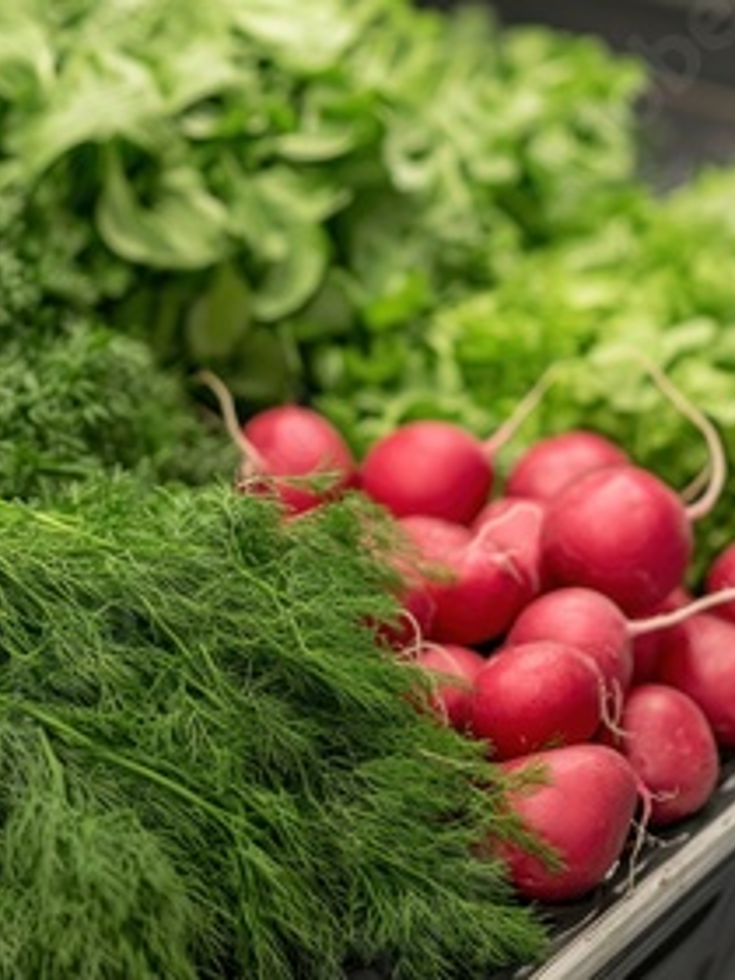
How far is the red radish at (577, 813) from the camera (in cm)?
67.9
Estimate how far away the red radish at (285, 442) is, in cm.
78.1
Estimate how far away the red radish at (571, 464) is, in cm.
77.9
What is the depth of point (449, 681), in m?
0.699
